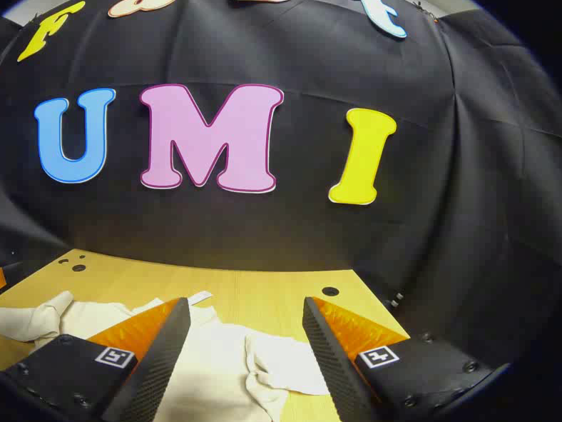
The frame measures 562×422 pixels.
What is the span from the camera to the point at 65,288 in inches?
17.27

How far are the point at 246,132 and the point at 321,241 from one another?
1.512ft

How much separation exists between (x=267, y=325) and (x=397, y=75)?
922mm

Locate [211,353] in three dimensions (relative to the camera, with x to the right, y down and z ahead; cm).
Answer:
(-12.6, 33.2, 36.9)

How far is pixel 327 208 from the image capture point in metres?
0.710

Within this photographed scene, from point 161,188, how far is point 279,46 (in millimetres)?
565

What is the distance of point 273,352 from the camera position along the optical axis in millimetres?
394

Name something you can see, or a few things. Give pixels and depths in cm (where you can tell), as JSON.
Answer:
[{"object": "garment", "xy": [217, 383]}, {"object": "table", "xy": [259, 290], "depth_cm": 67.3}]

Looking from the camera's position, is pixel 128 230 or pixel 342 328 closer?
pixel 342 328

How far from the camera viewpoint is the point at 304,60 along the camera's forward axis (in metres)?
0.506

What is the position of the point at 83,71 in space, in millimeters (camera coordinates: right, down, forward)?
(-558, -473, 357)

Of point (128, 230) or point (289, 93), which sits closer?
point (289, 93)

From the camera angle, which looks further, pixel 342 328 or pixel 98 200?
pixel 98 200

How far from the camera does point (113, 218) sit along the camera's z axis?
1.947 feet

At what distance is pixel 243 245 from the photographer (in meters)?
0.719

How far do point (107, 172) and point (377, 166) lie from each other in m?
0.829

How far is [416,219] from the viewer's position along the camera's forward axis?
2.585ft

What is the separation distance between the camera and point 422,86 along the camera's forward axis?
589 mm
